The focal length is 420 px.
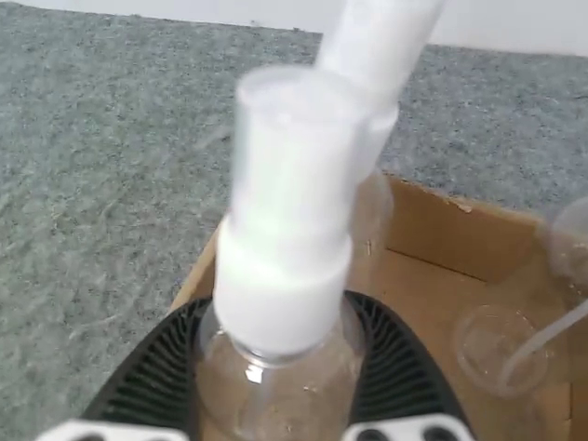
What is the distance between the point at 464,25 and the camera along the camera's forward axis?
0.265 metres

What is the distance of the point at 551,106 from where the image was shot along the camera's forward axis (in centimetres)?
26.9

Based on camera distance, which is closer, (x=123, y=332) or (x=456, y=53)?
(x=123, y=332)

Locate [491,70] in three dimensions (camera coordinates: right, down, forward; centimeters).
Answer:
(13.3, -10.1, 28.1)

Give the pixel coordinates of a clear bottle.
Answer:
(275, 390)

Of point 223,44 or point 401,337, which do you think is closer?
point 401,337

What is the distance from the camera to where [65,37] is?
310 millimetres

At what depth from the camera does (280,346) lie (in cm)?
9.3

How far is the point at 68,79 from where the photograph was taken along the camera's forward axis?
0.288m

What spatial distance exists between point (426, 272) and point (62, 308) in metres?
0.173

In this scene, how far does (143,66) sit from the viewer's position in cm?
29.3

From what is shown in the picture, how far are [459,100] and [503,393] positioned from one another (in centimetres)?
18.5

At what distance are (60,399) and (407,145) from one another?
22.2cm

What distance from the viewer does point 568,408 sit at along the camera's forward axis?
0.169 meters

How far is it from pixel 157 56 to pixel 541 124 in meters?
0.259

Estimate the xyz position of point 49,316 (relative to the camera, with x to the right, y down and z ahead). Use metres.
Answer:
(-0.113, 0.045, 0.197)

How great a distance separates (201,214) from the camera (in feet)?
0.747

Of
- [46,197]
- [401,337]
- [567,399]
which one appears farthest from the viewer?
[46,197]
